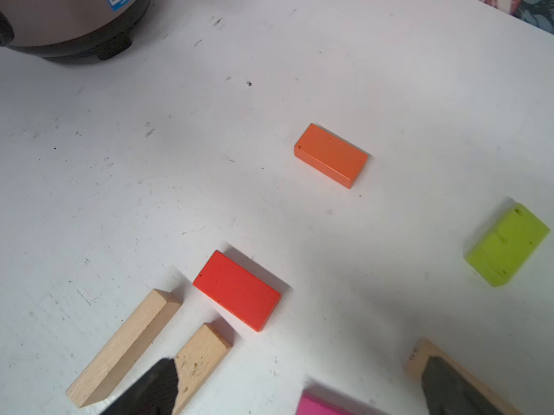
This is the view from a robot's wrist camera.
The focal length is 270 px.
(1) How far from the camera would you say the spot at pixel (487, 166) is? (Unit: inches) No need to be exact. Tell me briefly.
Solution: It's about 9 inches away.
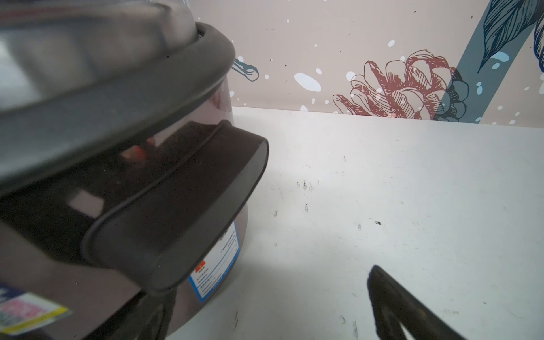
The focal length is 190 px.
(2) How far from the camera would you say the spot at pixel (310, 136) is? (Unit: inches) No need to be exact. Tell me briefly.
Solution: It's about 14 inches away.
